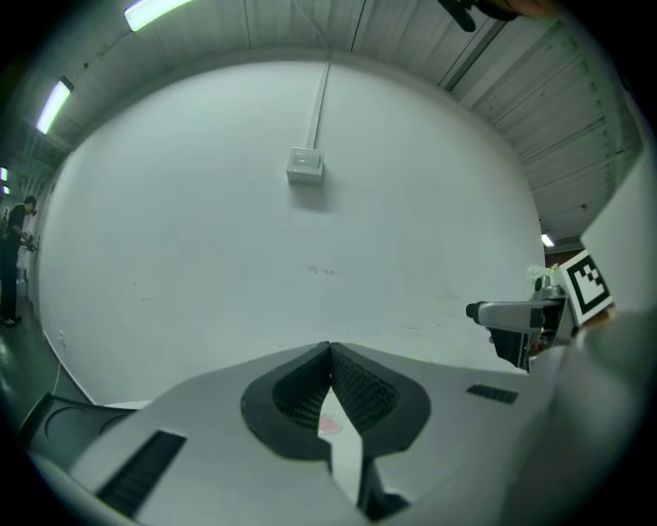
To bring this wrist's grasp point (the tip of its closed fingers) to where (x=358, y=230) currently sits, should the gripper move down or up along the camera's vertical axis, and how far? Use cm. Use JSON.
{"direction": "up", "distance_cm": 14.0}

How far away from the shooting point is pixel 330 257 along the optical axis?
1.210ft

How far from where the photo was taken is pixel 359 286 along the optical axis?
37.2 centimetres

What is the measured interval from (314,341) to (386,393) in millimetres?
321

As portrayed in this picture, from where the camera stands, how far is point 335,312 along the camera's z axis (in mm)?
358

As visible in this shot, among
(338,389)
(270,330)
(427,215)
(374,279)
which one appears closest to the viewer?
(338,389)

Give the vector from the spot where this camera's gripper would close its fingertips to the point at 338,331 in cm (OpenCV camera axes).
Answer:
(1.6, 10.7, 24.5)

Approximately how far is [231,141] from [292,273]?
0.462 m

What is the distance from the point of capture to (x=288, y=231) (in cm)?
36.1

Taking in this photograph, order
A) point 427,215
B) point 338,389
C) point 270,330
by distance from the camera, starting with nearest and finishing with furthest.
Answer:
point 338,389
point 270,330
point 427,215

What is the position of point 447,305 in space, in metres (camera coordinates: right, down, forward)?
(0.372, 0.129, 0.409)

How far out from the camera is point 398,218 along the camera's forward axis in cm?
40.6

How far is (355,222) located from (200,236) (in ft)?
1.326

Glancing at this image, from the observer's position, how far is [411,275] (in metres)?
0.396

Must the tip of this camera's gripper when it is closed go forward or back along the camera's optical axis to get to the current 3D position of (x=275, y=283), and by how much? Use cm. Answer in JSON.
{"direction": "forward", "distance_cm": 23.7}

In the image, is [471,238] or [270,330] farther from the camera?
[471,238]

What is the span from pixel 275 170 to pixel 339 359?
0.448 metres

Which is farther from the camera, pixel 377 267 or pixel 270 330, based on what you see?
pixel 377 267

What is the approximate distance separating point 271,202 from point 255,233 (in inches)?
3.47

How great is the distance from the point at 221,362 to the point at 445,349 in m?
0.656

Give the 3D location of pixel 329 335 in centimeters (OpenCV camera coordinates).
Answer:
(0.2, 16.9, 35.1)

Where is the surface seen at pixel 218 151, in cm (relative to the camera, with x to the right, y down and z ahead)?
(-33.8, -34.8, 35.3)

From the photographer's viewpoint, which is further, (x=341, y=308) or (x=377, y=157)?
(x=377, y=157)

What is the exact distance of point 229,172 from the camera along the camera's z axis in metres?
0.353

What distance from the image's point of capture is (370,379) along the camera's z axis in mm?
65

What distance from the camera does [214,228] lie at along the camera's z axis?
33.7 cm

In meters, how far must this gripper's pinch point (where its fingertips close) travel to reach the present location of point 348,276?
0.265
